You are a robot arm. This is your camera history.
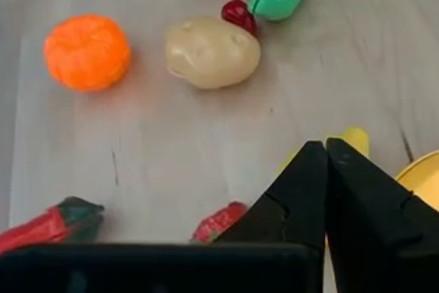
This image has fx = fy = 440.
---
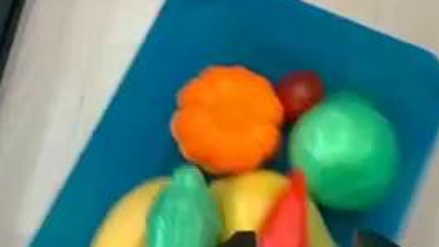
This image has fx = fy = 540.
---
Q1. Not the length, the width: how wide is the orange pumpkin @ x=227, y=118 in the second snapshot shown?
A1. around 0.050 meters

